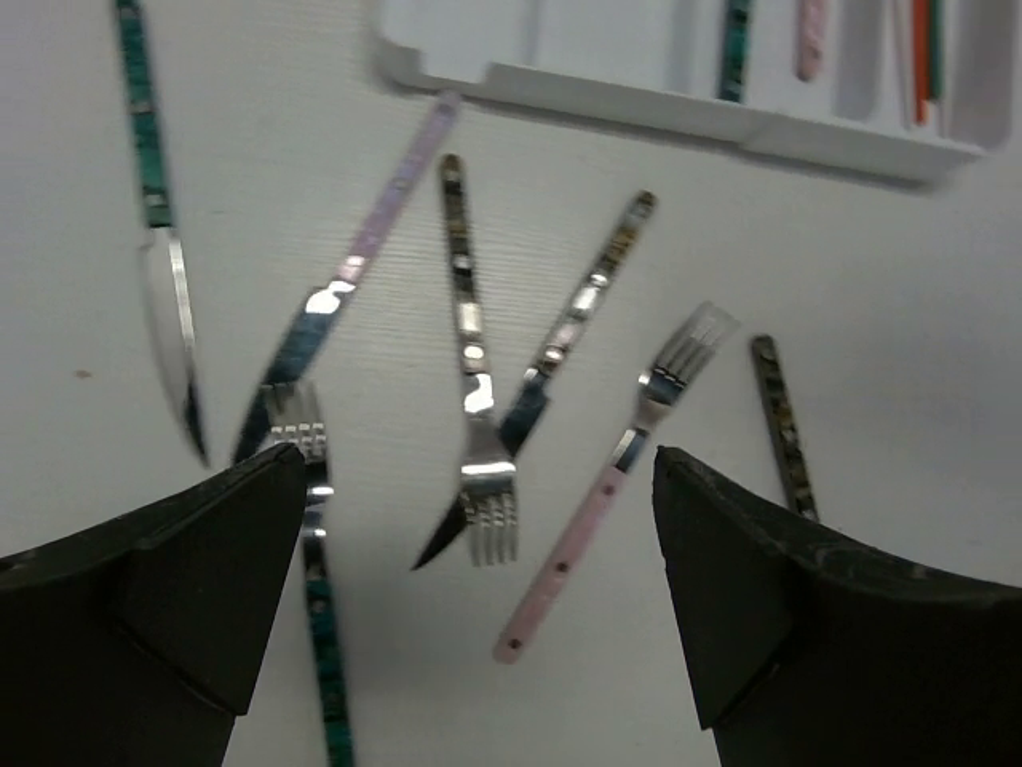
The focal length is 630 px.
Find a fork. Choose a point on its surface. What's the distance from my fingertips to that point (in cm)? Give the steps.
Where the fingertips would meet: at (476, 460), depth ~ 14.9 cm
Fork: at (708, 328), depth ~ 34.9 cm
Forward = object depth - fingertip depth = 34.9 - 14.9 = 20.0 cm
Right of the fingertips ~ 12.2 cm
Down from the fingertips ~ -5.1 cm
Distance = sqrt(forward**2 + right**2 + down**2) = sqrt(20.0**2 + 12.2**2 + (-5.1)**2) = 24.0 cm
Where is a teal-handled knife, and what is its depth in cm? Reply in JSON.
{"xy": [165, 280], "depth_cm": 30.5}
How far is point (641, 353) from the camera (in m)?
0.343
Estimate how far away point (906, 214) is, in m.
0.371
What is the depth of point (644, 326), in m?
0.343
